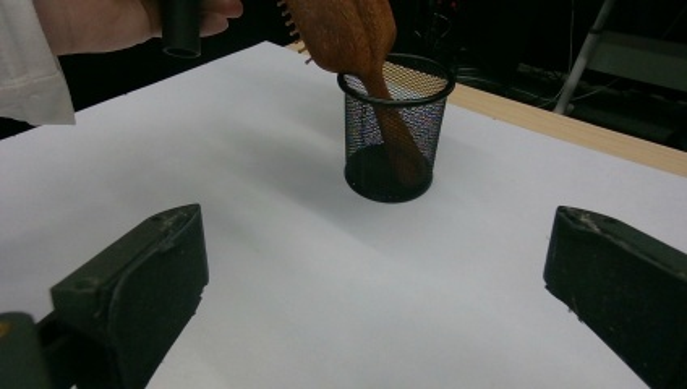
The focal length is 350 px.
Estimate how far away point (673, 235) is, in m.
0.273
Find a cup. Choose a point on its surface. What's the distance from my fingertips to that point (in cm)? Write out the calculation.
Where the fingertips would meet: at (370, 214), depth ≈ 11.2 cm
Cup: at (388, 174), depth ≈ 29.0 cm
Ahead = object depth − fingertip depth = 29.0 − 11.2 = 17.8 cm
Right of the fingertips ≈ 2.8 cm
Down from the fingertips ≈ -2.3 cm
Straight-line distance = √(ahead² + right² + down²) = √(17.8² + 2.8² + (-2.3)²) = 18.2 cm
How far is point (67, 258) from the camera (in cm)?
27.0
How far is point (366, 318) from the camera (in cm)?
22.9
